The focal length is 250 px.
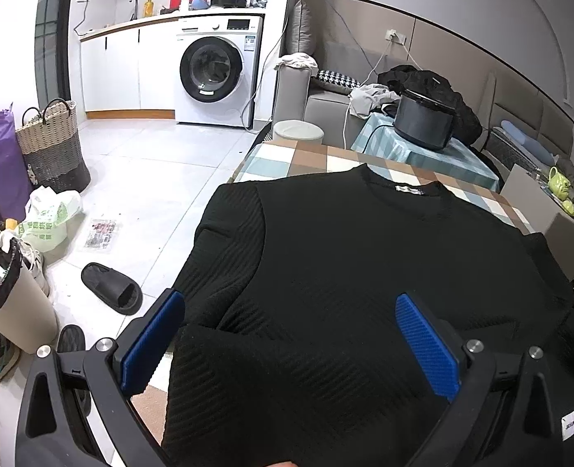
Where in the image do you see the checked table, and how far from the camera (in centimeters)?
(297, 157), 55.6 centimeters

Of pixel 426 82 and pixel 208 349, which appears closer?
pixel 208 349

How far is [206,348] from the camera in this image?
0.597 ft

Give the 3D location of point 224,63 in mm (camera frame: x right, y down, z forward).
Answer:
(-527, -1400, 1718)

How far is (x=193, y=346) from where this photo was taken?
0.591 ft

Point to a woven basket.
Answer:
[50, 144]

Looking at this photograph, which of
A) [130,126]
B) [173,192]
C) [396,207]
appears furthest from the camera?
[130,126]

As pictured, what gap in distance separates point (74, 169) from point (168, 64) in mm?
1475

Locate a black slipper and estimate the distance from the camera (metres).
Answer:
[112,288], 0.740 metres

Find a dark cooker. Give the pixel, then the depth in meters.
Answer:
[420,123], 0.967 meters

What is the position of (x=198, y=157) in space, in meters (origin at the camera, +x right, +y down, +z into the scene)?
(-0.588, -0.501, 1.565)

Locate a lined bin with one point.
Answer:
(5, 288)

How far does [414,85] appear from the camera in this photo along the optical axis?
4.628 feet

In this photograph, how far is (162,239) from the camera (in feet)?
3.34

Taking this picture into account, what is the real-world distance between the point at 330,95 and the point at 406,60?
1320 millimetres

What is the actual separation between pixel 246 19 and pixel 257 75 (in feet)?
1.78

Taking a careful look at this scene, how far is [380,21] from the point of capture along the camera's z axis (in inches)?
70.36

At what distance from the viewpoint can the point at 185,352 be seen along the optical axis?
174mm

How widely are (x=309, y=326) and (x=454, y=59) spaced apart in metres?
3.06

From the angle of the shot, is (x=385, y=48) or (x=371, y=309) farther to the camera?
(x=385, y=48)

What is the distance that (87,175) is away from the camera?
120.3cm

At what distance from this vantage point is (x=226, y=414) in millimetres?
156
